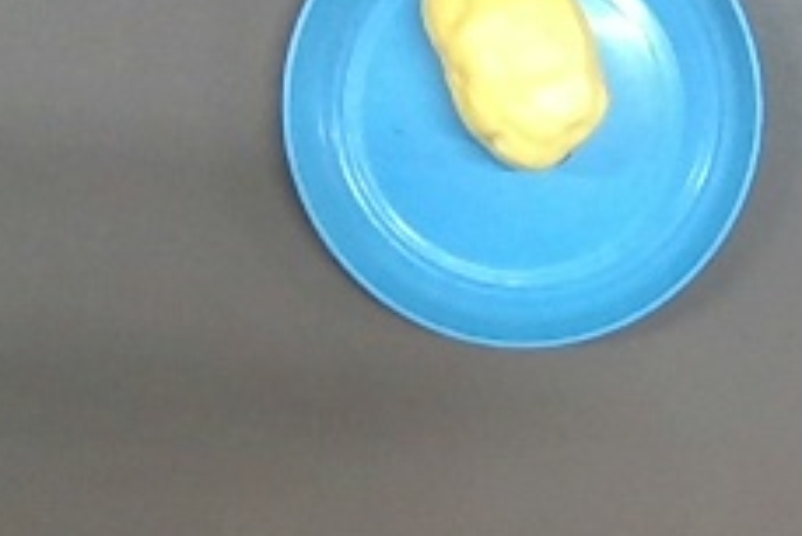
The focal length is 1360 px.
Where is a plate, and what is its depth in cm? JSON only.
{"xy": [649, 215], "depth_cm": 57.7}
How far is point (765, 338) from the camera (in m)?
0.600
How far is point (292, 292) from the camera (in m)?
0.596
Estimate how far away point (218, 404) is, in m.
0.606
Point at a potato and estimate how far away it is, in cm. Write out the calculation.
Position in the image: (516, 57)
Opposite edges: (445, 82), (588, 26)
Apparent span = √((588 - 445)² + (82 - 26)²) = 154 px
Real span ≈ 6.1 cm
Depth = focal length × real span / apparent span = 1360 × 6.1 / 154 = 53.9 cm
